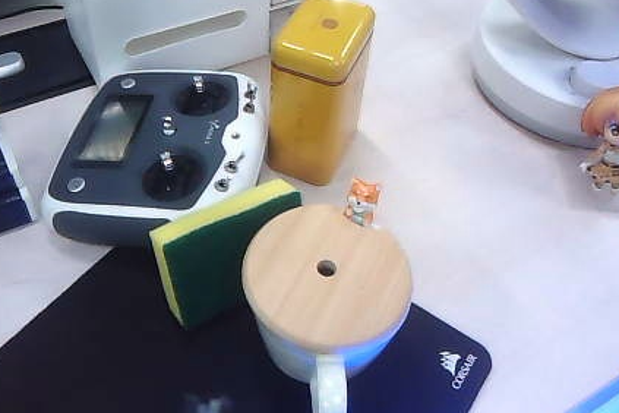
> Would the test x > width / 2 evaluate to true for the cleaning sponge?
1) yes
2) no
2) no
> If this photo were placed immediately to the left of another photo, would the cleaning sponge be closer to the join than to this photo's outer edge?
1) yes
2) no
2) no
